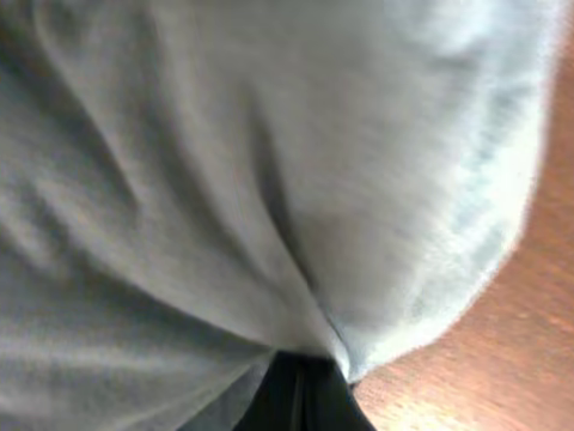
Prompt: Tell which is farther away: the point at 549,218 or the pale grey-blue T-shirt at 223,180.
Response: the point at 549,218

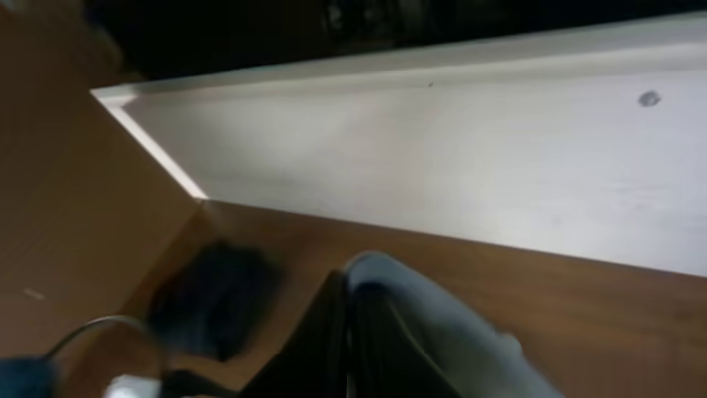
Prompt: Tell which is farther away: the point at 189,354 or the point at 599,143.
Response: the point at 189,354

